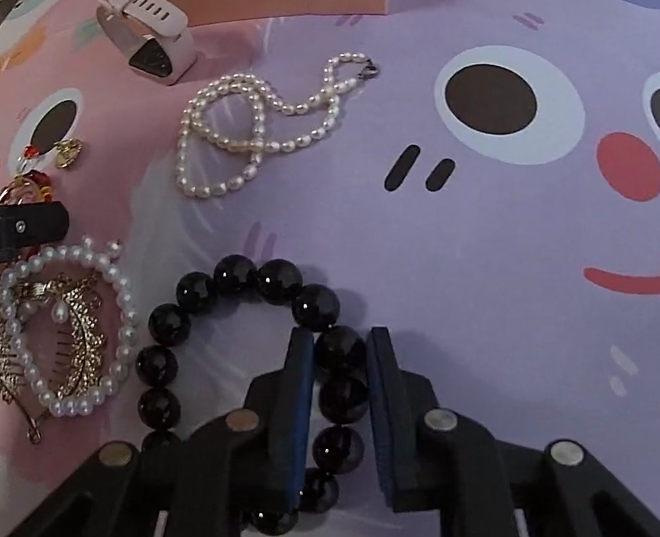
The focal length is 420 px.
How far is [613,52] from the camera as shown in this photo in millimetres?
153

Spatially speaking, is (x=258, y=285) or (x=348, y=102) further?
(x=348, y=102)

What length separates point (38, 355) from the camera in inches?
6.06

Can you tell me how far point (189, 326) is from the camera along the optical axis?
0.142 meters

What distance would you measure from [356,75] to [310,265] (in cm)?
8.9

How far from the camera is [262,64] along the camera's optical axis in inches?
7.27

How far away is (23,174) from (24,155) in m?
0.013

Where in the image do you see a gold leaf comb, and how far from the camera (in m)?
[86, 336], 0.150 m

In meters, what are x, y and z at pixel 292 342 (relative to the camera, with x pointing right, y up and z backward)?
(-0.010, -0.020, -0.112)

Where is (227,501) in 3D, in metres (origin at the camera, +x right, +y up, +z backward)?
(-0.017, -0.039, -0.060)

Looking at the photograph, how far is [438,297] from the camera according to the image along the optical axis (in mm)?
135

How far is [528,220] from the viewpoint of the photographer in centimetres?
13.7

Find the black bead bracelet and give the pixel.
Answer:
(235, 280)

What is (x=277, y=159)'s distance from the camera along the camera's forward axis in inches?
6.43

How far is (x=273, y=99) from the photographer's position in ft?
0.564

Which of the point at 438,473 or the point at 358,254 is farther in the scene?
the point at 358,254

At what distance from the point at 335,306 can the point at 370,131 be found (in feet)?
0.243

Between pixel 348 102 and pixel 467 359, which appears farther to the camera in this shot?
pixel 348 102

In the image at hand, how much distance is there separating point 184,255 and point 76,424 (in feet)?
0.287
